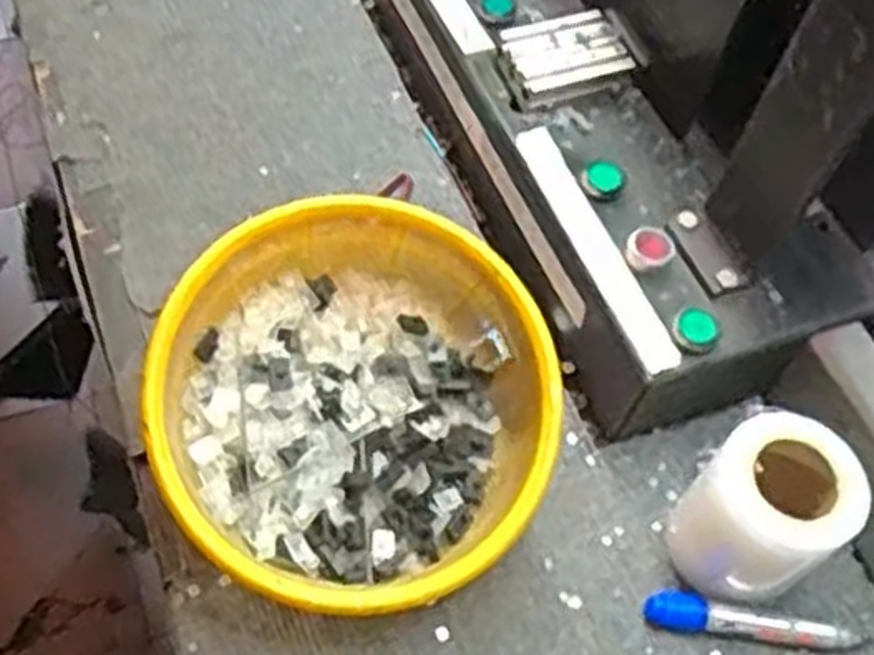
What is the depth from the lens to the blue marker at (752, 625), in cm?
65.0
